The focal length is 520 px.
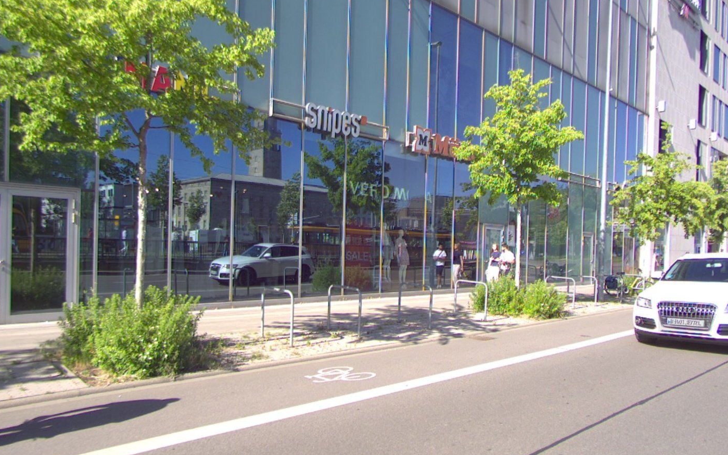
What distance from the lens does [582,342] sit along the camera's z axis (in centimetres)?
923

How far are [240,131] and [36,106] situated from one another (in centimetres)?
280

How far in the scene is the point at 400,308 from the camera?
41.8 feet

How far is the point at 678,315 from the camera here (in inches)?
352

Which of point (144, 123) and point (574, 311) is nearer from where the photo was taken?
point (144, 123)

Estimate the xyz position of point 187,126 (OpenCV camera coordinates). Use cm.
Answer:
(-245, -135, 706)

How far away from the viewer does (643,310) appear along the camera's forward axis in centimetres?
928

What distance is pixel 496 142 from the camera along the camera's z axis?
13050 millimetres

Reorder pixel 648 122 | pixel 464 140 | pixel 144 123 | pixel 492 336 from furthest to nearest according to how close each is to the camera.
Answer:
pixel 648 122 > pixel 464 140 > pixel 492 336 > pixel 144 123

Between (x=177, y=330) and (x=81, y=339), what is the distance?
1642mm

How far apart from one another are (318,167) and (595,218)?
47.9ft

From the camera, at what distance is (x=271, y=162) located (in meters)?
12.6

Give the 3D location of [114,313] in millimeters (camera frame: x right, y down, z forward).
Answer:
(-3119, 1027, 6226)

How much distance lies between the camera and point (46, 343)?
256 inches

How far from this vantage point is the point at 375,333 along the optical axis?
30.8 feet

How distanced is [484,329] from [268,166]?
6.14 meters

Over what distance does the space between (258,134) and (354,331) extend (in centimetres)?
380

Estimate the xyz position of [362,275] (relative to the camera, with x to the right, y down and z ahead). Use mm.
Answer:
(-56, 1650, 18453)

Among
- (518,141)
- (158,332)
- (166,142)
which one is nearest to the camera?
(158,332)

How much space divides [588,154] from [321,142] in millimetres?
13528

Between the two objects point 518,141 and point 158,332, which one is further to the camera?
point 518,141

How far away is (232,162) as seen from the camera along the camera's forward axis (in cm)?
1177

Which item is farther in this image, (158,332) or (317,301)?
(317,301)
